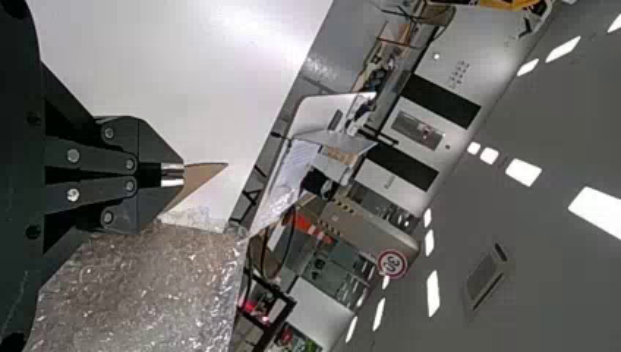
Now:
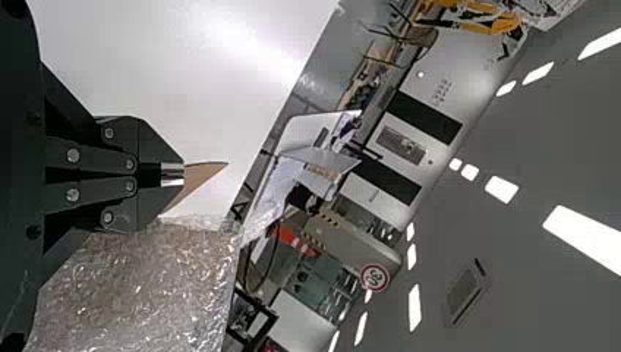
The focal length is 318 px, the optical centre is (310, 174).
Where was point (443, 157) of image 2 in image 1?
[460, 141]
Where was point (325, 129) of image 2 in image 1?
[339, 112]
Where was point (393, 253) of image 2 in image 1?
[410, 239]
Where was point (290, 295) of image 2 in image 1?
[308, 282]
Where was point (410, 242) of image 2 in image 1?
[428, 228]
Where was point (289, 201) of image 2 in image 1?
[304, 186]
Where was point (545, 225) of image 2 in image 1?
[571, 207]
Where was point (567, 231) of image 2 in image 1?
[595, 213]
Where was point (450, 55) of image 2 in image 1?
[467, 34]
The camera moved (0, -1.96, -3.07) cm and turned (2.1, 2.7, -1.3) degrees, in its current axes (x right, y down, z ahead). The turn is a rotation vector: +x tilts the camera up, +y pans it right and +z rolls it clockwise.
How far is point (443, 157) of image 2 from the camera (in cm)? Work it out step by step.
Same point in image 1: (460, 141)
Lens distortion: small
With the camera's turn undone = (460, 141) rotated by (-2.1, -2.7, 1.3) degrees = (442, 156)
Parallax in x = 442 − 443 = -1 px, too small to triangulate
Depth by eye ≈ 971.0 cm
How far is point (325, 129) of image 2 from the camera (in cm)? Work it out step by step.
Same point in image 1: (339, 112)
Lens distortion: small
With the camera's turn undone = (339, 112) rotated by (-2.1, -2.7, 1.3) degrees = (325, 125)
Parallax in y = 125 − 129 = -4 px, too small to triangulate
Depth by eye ≈ 153.0 cm
